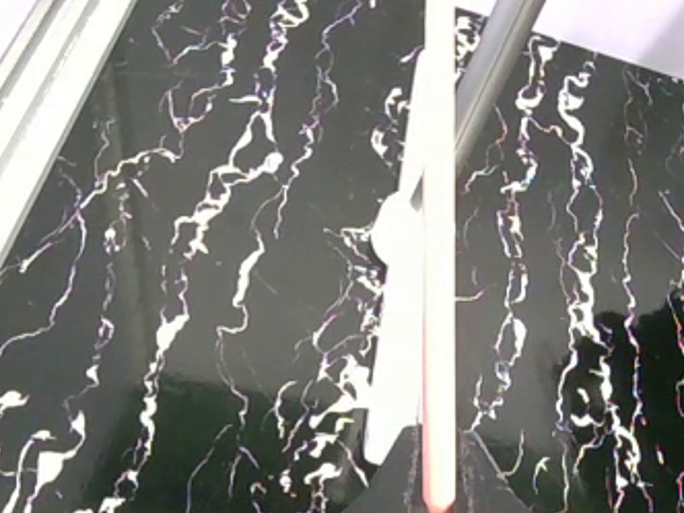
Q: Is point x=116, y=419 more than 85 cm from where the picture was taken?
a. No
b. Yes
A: a.
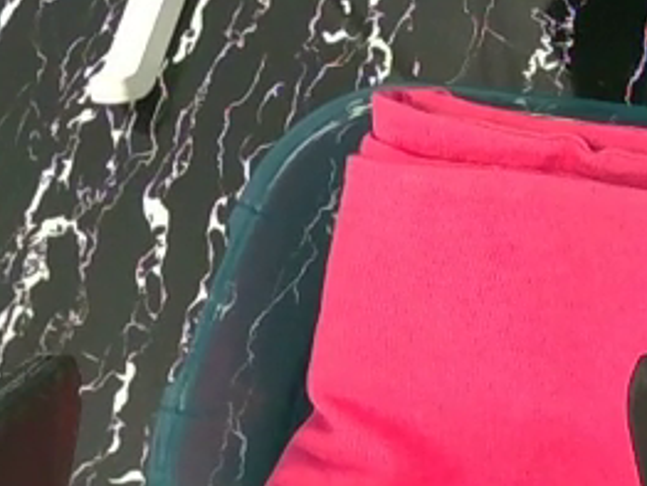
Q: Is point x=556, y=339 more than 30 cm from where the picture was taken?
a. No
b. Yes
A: b.
